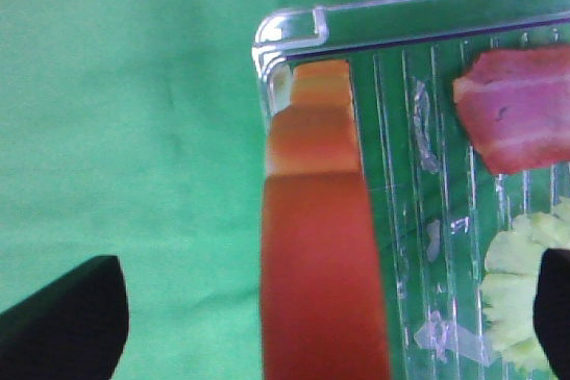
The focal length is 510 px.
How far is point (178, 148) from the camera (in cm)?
20.6
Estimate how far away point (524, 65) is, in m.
0.19
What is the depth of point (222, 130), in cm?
20.4
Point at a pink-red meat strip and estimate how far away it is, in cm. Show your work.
Position in the image: (539, 107)
Opposite edges: (559, 46), (559, 160)
Span in pixels = 160 - 46 = 114 px
Actual span: about 4.4 cm
Depth = focal length * actual span / span in pixels = 510 * 4.4 / 114 = 19.7 cm
